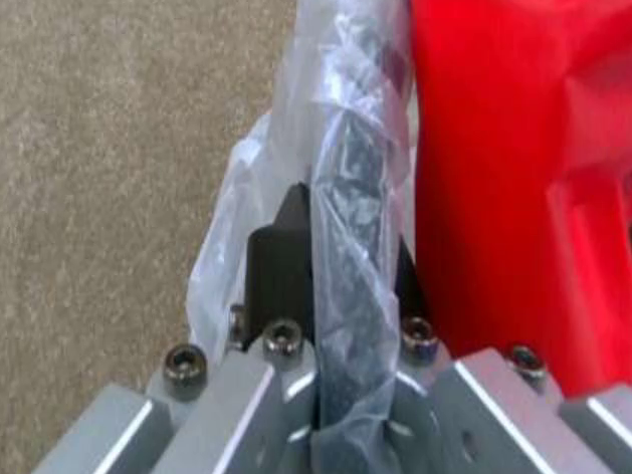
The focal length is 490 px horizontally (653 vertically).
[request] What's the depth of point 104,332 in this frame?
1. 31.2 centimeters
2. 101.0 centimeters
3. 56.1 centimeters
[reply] 1
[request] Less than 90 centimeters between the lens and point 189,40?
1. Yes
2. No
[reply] 1
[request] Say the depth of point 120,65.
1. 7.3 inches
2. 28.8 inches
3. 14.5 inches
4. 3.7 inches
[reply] 3
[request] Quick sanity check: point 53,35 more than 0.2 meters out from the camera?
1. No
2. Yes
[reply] 2
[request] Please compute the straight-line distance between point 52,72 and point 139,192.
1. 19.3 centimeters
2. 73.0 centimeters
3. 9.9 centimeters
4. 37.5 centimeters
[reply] 3
